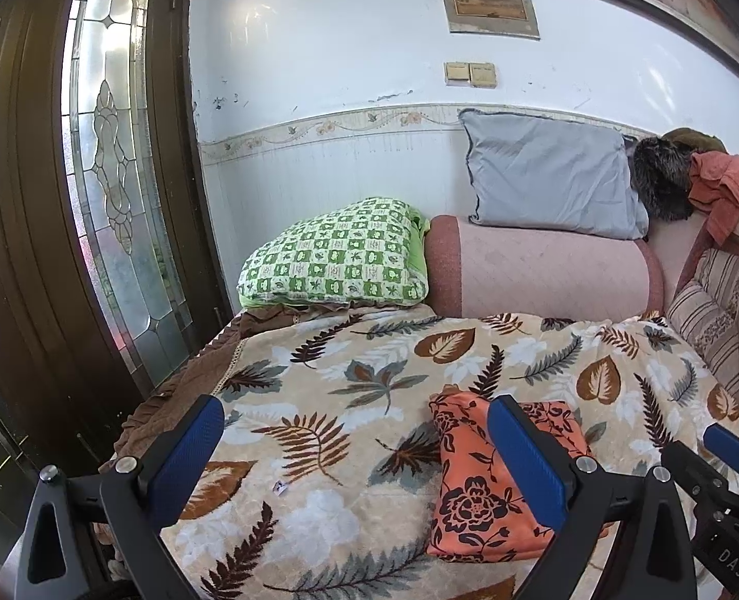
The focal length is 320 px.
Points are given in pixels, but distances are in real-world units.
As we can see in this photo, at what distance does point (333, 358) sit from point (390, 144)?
0.740 m

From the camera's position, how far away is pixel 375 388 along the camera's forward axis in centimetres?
56.8

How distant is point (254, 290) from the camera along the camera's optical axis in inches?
31.98

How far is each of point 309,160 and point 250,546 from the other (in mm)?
1126

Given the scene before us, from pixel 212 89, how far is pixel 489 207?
3.852 feet

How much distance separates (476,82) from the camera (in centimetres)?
82.0

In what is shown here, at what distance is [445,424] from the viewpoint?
1.319ft

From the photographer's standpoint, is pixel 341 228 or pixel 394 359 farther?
pixel 341 228

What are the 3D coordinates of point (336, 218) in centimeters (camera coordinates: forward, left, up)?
(90.0, 9.5, 23.8)

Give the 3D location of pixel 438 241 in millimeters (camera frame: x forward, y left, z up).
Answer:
(884, -199, 167)

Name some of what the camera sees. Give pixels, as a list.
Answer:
- glass pane (108, 169)

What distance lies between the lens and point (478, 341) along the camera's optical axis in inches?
27.11

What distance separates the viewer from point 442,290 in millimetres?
839

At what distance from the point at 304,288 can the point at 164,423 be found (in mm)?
468

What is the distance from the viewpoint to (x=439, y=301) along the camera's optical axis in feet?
2.767

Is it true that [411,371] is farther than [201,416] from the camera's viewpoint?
Yes

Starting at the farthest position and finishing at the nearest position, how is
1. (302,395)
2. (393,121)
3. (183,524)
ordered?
(393,121) → (302,395) → (183,524)

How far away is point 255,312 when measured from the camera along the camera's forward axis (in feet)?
2.393
